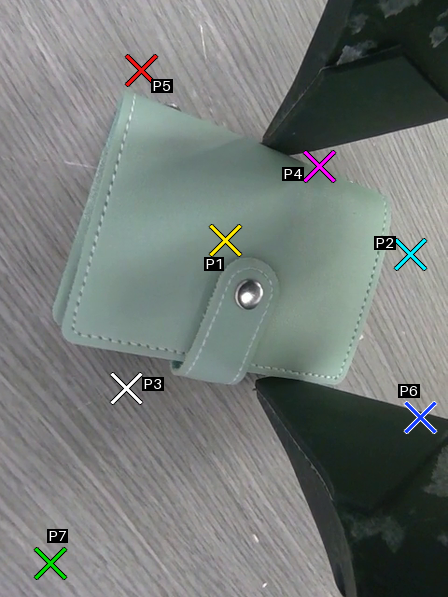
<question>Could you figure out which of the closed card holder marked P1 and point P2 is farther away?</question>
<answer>point P2</answer>
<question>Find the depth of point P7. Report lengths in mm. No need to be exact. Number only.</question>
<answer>147</answer>
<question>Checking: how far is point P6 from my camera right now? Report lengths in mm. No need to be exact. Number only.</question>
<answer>121</answer>
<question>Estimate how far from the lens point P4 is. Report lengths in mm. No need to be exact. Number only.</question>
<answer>157</answer>
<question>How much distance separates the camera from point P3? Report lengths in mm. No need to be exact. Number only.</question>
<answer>146</answer>
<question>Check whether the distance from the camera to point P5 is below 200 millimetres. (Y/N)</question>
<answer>Y.</answer>
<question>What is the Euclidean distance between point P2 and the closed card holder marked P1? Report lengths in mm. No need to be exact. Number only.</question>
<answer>97</answer>
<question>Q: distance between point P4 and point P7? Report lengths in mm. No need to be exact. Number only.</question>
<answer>174</answer>
